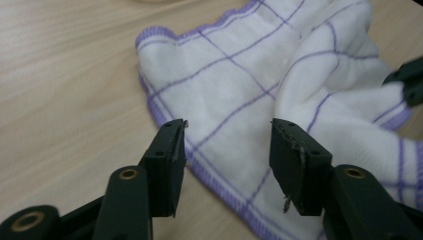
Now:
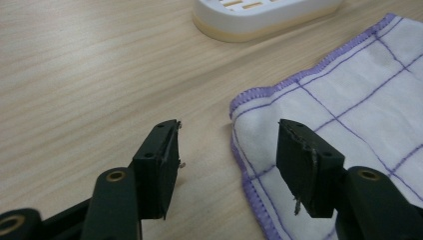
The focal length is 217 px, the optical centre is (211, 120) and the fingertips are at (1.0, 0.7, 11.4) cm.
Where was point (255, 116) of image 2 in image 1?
[159, 48]
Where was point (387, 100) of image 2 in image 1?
[270, 45]
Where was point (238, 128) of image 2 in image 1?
[141, 55]
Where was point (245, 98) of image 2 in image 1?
[152, 34]
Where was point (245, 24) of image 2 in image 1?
out of view
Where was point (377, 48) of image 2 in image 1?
[264, 8]
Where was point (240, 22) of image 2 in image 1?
out of view
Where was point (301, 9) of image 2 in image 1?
out of view
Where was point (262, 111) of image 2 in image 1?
[166, 46]
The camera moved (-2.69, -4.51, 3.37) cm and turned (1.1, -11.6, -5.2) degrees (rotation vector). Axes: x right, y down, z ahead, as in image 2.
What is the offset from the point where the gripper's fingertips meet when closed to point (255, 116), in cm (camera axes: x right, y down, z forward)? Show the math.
Same point in image 1: (159, 48)
Lens distortion: small
With the camera's turn undone = (159, 48) rotated by (-1.1, 11.6, 5.2) degrees = (210, 52)
Parallax in y = 52 - 116 = -64 px
Pixels from centre = 52 - 120 = -68 px
Depth = (focal length · move down - pixels from centre · move ahead) / parallax = (217 · (-4.51) - (-68) · 3.37) / (-64) = (-978.67 - (-229.16)) / (-64) = -749.51 / (-64) = 11.7 cm
Right of the camera = (x - centre x) · depth / focal length = (255 - 211) · 11.7 / 217 = 2.4 cm
Down from the camera = (y - centre y) · depth / focal length = (116 - 120) · 11.7 / 217 = -0.2 cm
Offset = (right, down, depth) - fingertips = (2.4, -0.2, 11.7) - (1.0, 0.7, 11.4) = (1.4, -0.9, 0.3) cm
Between the fingers? maybe
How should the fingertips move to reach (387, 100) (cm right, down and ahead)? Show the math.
Same point in image 1: (270, 45)
Lens distortion: small
With the camera's turn undone = (270, 45) rotated by (-1.1, 11.6, 5.2) degrees = (327, 52)
Parallax in x = 327 - 387 = -60 px
Pixels from centre = 327 - 211 = 116 px
Depth = (focal length · move right - pixels from centre · move ahead) / parallax = (217 · (-2.69) - 116 · 3.37) / (-60) = (-583.73 - 390.92) / (-60) = -974.65 / (-60) = 16.2 cm
Right of the camera ≈ 13.3 cm
Down from the camera ≈ -1.5 cm
Offset = (right, down, depth) - fingertips = (13.3, -1.5, 16.2) - (1.0, 0.7, 11.4) = (12.3, -2.2, 4.8) cm
Between the fingers? no
